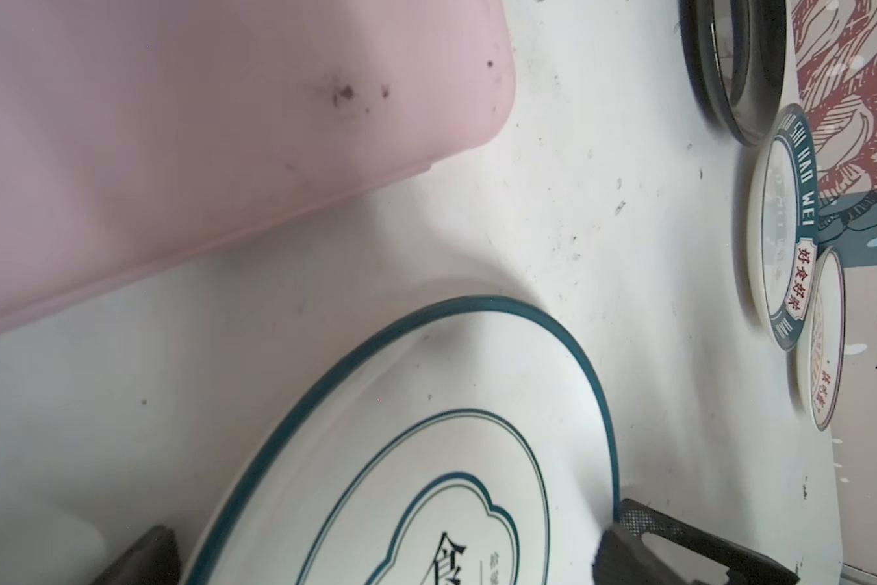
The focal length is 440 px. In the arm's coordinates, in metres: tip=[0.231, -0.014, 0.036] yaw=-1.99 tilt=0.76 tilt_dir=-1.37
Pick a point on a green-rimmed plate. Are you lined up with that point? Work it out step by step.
Green-rimmed plate: at (401, 543)
Where the gripper would land if it went straight down: (325, 506)
Error right in the picture ≈ 0.026 m
Error up in the picture ≈ -0.019 m
Picture right, in the arm's axes = (cos(yaw), sin(yaw)) = (cos(-1.99), sin(-1.99)) = (-0.407, -0.913)
Picture up, in the arm's axes = (-sin(yaw), cos(yaw)) = (0.913, -0.407)
Move = error right × picture right + error up × picture up = 0.026 × (-0.407, -0.913) + (-0.019) × (0.913, -0.407) = (-0.028, -0.016) m
New position = tip + move = (0.231, -0.014) + (-0.028, -0.016) = (0.203, -0.030) m
Distance to move = √((-0.028)² + (-0.016)²) = 0.032 m
Lined up (within 0.02 m)? 0.032 ≥ 0.02, so no
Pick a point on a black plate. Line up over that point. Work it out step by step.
Black plate: at (734, 6)
Where the gripper would land if it went straight down: (325, 506)
Error right in the picture ≈ 0.310 m
Error up in the picture ≈ 0.217 m
Picture right, in the arm's axes = (cos(yaw), sin(yaw)) = (cos(-1.99), sin(-1.99)) = (-0.407, -0.913)
Picture up, in the arm's axes = (-sin(yaw), cos(yaw)) = (0.913, -0.407)
Move = error right × picture right + error up × picture up = 0.310 × (-0.407, -0.913) + 0.217 × (0.913, -0.407) = (0.072, -0.371) m
New position = tip + move = (0.231, -0.014) + (0.072, -0.371) = (0.303, -0.385) m
Distance to move = √(0.072² + (-0.371)²) = 0.378 m
Already lined up (within 0.02 m)? 0.378 ≥ 0.02, so no
